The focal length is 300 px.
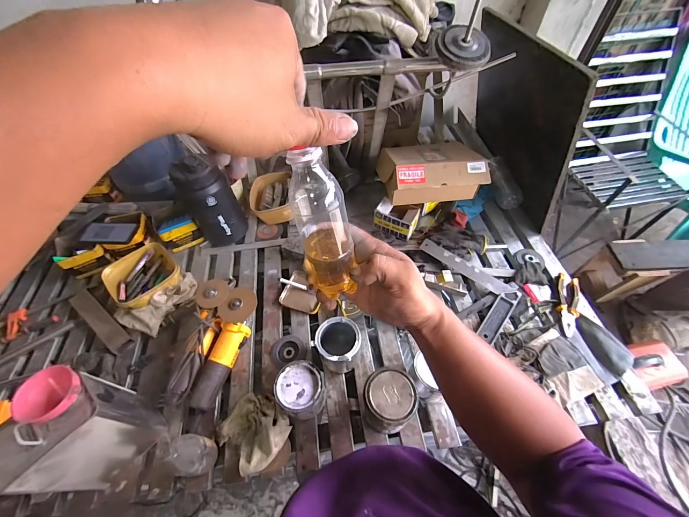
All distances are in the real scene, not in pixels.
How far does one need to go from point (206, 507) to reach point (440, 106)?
183.5 cm

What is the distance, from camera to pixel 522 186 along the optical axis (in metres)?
1.006

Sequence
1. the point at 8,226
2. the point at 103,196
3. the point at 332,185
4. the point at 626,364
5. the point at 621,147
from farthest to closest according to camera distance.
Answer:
the point at 621,147, the point at 103,196, the point at 626,364, the point at 332,185, the point at 8,226

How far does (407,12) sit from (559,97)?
49.7 cm

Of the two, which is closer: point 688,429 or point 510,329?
point 510,329

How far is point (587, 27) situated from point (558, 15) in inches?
5.93

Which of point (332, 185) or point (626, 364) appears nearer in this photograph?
point (332, 185)

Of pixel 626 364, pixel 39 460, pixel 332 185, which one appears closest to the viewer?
pixel 332 185

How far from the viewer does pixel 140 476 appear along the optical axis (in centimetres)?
63.3

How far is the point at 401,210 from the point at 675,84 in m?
1.532

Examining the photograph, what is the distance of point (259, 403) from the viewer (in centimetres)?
66.8

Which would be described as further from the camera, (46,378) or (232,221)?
(232,221)

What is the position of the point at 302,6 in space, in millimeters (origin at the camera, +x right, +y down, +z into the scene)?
(-115, -696, 827)

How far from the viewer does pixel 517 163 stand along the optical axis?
101.0 cm

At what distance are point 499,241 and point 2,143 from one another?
105.8cm

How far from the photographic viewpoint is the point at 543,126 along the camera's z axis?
0.823m

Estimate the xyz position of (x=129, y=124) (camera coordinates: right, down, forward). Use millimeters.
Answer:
(-85, -53, 119)

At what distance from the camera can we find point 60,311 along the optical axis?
2.823ft

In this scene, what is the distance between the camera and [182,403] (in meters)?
0.715

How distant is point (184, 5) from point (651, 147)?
6.932ft

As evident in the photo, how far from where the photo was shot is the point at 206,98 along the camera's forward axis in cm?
13.7

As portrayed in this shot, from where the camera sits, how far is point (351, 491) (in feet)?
1.224

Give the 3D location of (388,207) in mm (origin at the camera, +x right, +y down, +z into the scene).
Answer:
(141, -162, 959)
